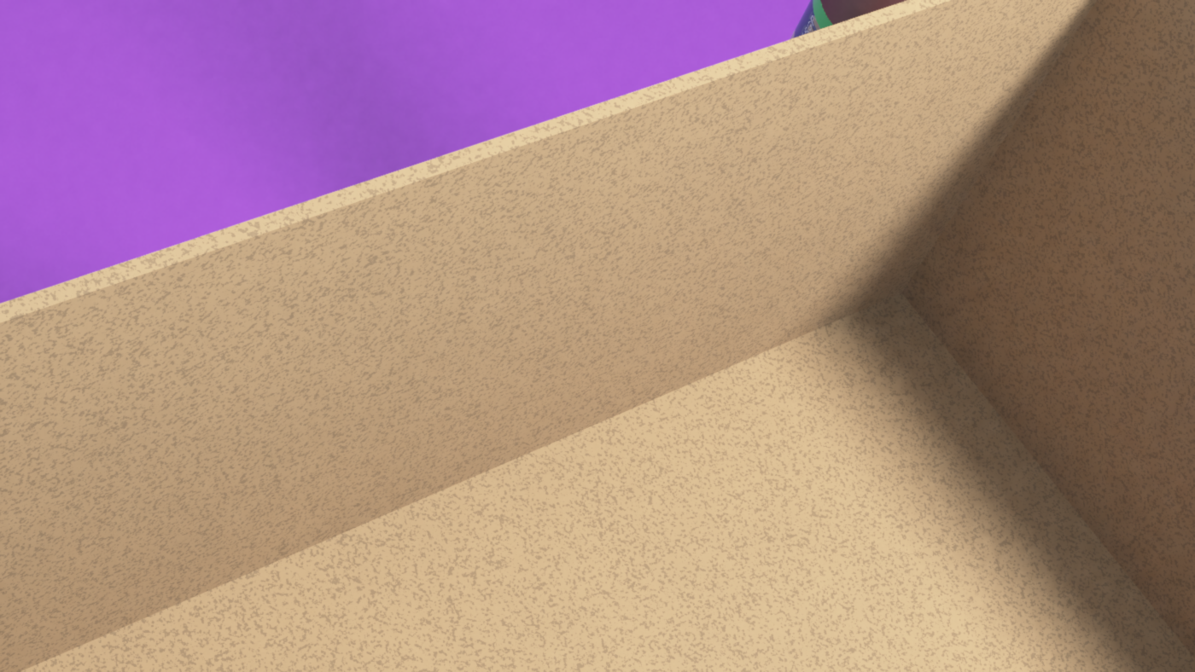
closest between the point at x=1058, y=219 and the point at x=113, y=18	The point at x=1058, y=219.
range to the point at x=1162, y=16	84 cm.
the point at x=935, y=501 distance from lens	93 cm.
